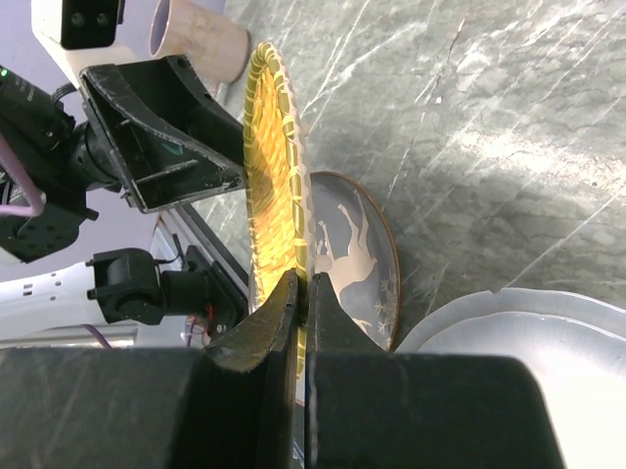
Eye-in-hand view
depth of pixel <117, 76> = 25 cm
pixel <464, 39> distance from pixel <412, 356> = 31 cm
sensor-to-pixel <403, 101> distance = 32 cm
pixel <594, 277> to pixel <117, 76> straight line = 31 cm
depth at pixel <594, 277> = 21 cm
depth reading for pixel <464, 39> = 28 cm
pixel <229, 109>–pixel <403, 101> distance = 34 cm
